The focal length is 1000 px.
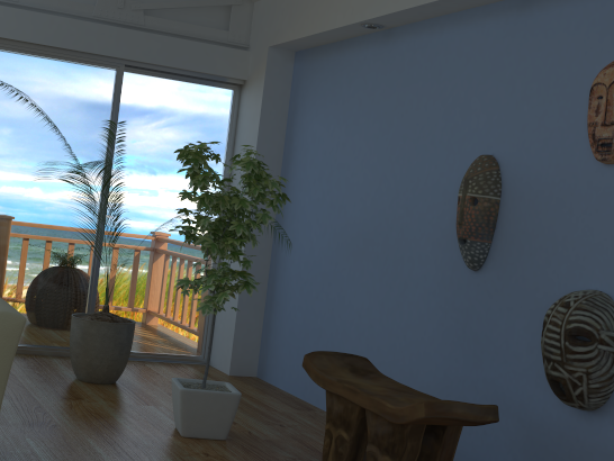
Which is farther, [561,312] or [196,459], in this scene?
[196,459]

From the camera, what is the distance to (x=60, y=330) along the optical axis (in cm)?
648

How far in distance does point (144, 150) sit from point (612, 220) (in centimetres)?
361

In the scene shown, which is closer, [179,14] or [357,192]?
[357,192]

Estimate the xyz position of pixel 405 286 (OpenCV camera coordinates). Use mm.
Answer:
(500, 284, 5206)

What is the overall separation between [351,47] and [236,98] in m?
1.24

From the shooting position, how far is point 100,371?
222 inches

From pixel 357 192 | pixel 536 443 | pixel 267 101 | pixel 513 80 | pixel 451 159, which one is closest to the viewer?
pixel 536 443

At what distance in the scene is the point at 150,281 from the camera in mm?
6786

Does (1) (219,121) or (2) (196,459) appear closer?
(2) (196,459)

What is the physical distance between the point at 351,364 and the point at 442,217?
943 millimetres

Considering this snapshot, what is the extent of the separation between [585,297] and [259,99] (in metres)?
3.27

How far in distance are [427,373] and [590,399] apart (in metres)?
1.17

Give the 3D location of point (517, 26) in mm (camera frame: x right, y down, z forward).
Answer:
(949, -925, 4590)

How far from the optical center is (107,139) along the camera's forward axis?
5.99 m

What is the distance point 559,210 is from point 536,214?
0.14 meters

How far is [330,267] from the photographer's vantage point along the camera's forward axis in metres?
5.95

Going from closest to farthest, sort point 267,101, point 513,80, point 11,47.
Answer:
point 513,80
point 11,47
point 267,101

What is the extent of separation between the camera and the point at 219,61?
678 centimetres

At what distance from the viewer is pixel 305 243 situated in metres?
6.27

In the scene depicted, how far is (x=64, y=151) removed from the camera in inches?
253

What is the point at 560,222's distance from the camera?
421cm

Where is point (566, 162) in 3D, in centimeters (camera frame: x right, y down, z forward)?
(106, -28, 422)
